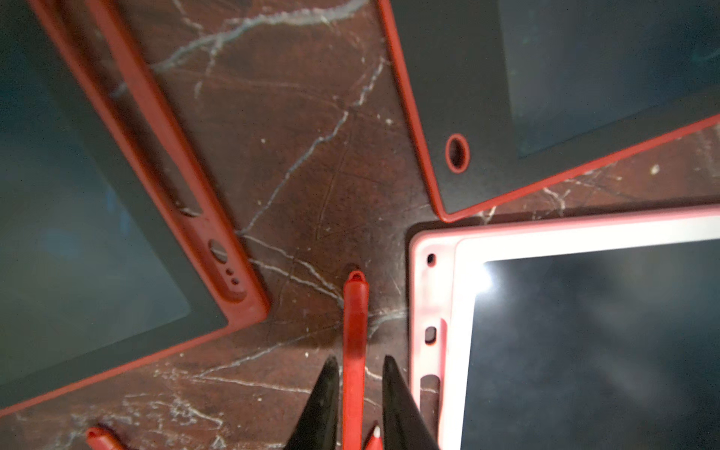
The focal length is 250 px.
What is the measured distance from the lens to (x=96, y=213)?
8.0 cm

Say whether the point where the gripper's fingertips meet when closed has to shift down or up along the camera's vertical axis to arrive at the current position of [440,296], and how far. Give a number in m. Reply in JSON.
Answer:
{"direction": "up", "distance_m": 0.025}

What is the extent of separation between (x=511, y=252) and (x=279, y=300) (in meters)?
0.09

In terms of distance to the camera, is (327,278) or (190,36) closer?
(190,36)

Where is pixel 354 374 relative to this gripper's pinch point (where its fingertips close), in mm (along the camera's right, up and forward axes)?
(-2, -6, 6)

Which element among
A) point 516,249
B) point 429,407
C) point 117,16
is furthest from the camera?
point 429,407

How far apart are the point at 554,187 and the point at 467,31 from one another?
0.06 metres

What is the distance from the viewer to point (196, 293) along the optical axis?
0.09 m

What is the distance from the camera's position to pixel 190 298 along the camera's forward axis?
0.09 meters

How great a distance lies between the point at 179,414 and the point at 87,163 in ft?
0.34

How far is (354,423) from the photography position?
111mm

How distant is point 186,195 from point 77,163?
0.096 ft

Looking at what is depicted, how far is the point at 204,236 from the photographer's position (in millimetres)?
86

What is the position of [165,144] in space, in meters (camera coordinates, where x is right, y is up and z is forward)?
(-0.057, 0.022, 0.074)

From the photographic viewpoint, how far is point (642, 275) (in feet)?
0.32

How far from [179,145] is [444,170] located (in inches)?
3.18

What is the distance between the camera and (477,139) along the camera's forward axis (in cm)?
7.8

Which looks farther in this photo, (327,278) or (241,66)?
(327,278)

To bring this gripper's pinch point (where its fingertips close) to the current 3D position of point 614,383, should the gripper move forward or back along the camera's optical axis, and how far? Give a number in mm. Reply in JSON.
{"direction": "forward", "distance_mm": 21}

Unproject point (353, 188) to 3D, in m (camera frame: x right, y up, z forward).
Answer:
(-0.002, 0.011, 0.084)

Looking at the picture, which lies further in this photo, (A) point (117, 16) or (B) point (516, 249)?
(B) point (516, 249)

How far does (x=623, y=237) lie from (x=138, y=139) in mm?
167

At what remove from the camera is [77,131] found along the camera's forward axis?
0.07 m

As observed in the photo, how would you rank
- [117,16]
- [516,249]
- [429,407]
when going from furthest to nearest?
[429,407], [516,249], [117,16]

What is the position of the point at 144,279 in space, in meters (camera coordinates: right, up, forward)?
(-0.075, -0.018, 0.088)

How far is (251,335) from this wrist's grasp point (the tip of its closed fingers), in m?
0.04

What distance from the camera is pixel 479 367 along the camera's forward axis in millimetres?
107
